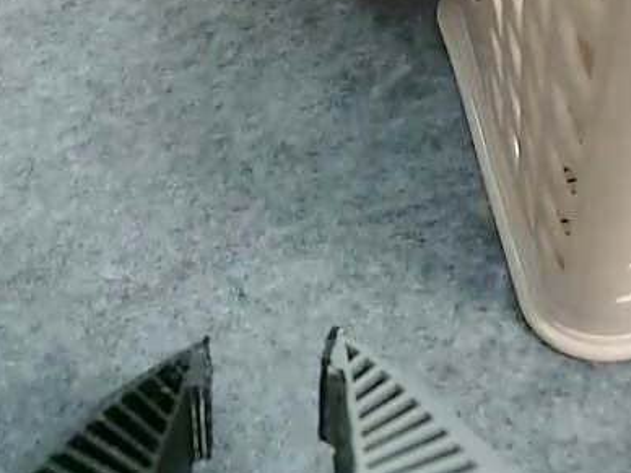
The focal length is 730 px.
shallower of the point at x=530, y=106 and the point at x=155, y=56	the point at x=530, y=106
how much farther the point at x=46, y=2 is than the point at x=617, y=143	189 millimeters
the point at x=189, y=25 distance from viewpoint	284 millimeters
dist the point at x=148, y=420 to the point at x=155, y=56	194 millimeters
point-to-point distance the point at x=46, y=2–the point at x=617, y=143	264 millimeters
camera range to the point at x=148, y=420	113 millimeters
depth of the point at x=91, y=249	232 millimeters
